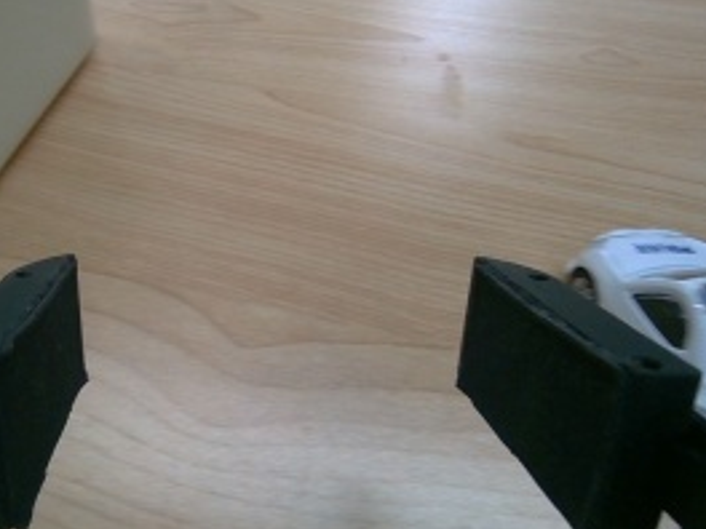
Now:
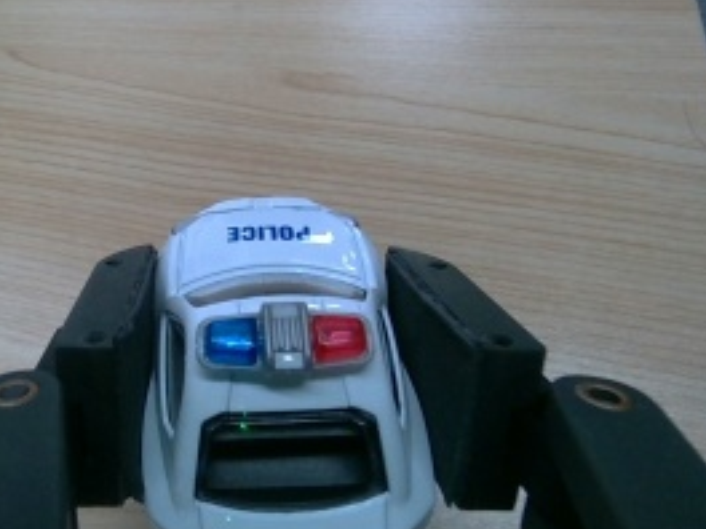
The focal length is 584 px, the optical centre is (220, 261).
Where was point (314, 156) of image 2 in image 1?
[544, 199]
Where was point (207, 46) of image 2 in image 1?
[437, 105]
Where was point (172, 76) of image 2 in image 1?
[412, 125]
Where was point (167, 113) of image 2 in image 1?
[414, 154]
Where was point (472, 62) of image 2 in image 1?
[662, 139]
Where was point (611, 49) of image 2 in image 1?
out of view
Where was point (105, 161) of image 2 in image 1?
[369, 187]
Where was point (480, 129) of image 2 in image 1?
[678, 191]
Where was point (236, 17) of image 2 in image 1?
[457, 84]
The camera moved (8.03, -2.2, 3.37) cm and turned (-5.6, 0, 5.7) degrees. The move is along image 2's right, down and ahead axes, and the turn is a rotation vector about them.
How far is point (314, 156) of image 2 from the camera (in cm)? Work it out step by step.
Match in image 1: (544, 199)
Lens distortion: small
With the camera's turn undone = (544, 199) rotated by (5.6, 0, -5.7) degrees = (539, 108)
Disparity in x = 539 − 314 = 225 px
Pixels from centre = 539 − 220 = 319 px
Depth = (focal length × move right − pixels from centre × move ahead) ÷ disparity = (584 × 8.03 − 319 × 3.37) ÷ 225 = (4689.52 − 1075.03) ÷ 225 = 3614.49 ÷ 225 = 16.1 cm
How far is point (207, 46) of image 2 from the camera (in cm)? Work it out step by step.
Match in image 1: (437, 105)
Lens distortion: small
With the camera's turn undone = (437, 105) rotated by (5.6, 0, -5.7) degrees = (424, 20)
Disparity in x = 424 − 207 = 217 px
Pixels from centre = 424 − 220 = 204 px
Depth = (focal length × move right − pixels from centre × move ahead) ÷ disparity = (584 × 8.03 − 204 × 3.37) ÷ 217 = (4689.52 − 687.48) ÷ 217 = 4002.04 ÷ 217 = 18.4 cm
